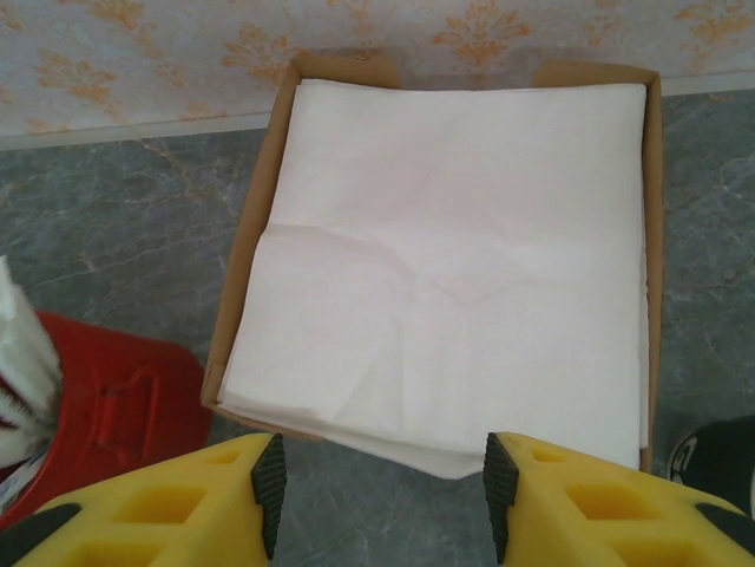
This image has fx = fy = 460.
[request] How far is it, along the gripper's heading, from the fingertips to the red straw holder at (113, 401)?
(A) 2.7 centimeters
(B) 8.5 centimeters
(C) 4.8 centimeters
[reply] B
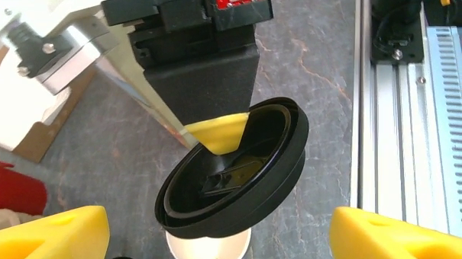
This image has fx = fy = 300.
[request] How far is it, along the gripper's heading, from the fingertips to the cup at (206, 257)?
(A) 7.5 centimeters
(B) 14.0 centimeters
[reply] B
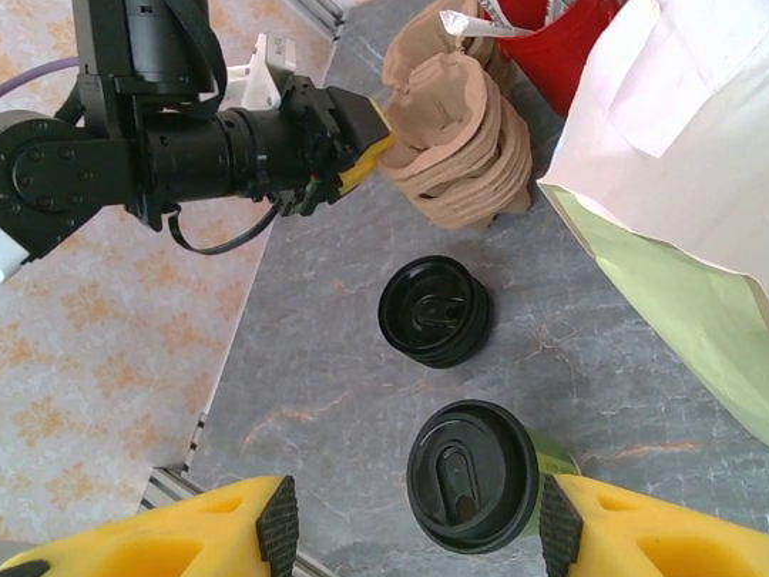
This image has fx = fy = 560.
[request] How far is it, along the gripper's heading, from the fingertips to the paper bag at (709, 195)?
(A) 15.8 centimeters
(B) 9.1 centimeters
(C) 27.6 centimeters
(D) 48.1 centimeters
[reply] A
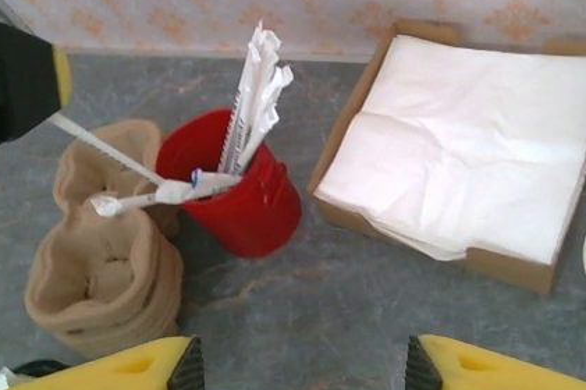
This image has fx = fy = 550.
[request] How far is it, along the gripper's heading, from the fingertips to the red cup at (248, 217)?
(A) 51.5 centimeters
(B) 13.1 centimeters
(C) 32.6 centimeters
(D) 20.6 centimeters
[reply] C
